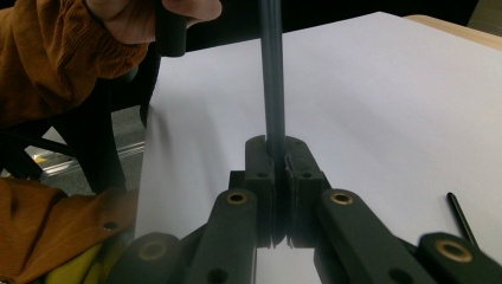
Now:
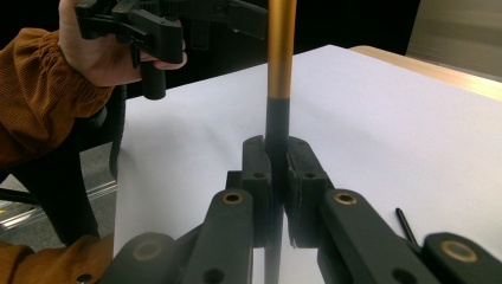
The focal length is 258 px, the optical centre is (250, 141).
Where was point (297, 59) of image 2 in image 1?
[338, 27]
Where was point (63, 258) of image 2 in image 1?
[92, 204]
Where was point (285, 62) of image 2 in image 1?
moved
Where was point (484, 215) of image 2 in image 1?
out of view
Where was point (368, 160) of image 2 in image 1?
[417, 138]
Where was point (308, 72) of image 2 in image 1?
[353, 40]
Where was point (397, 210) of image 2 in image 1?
[449, 194]
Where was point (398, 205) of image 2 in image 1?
[450, 190]
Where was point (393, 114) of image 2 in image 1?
[451, 90]
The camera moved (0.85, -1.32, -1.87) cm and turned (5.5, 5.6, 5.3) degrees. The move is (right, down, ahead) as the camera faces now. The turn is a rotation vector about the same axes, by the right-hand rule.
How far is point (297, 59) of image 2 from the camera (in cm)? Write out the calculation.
In image 1: (338, 27)
Lens distortion: small
With the camera's turn undone = (338, 27) rotated by (-5.5, -5.6, -5.3) degrees = (299, 52)
Parallax in y = 52 − 59 = -7 px, too small to triangulate
Estimated depth ≈ 57.2 cm
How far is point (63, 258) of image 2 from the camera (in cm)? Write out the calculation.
In image 1: (92, 204)
Lens distortion: small
With the camera's turn undone = (92, 204) rotated by (-5.5, -5.6, -5.3) degrees = (57, 254)
Parallax in x = 57 − 63 = -6 px, too small to triangulate
Estimated depth ≈ 30.0 cm
